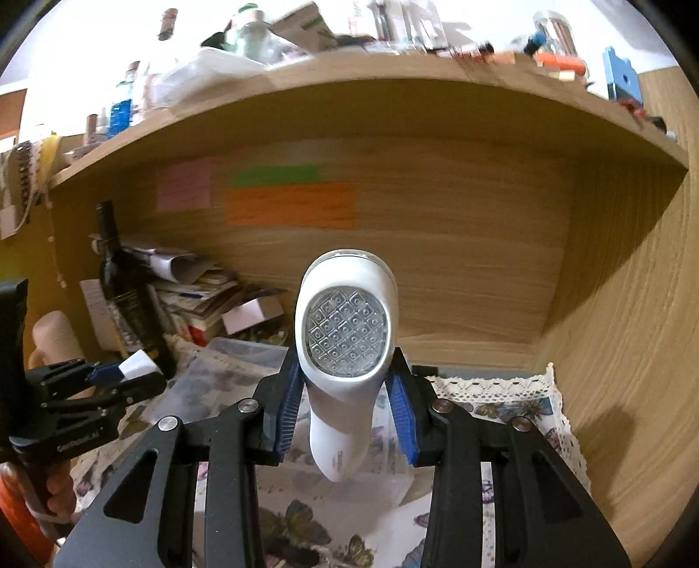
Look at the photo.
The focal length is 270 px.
[INFO] farther target (the point at (312, 157), the point at (218, 335)): The point at (218, 335).
[INFO] the point at (223, 88) z distance from camera: 11.9 cm.
[INFO] distance from camera to the point at (191, 334): 36.9 cm.
[INFO] depth diff the point at (134, 356) - the point at (168, 92): 6.2 cm.
[INFO] the point at (272, 191) depth value: 36.6 cm.
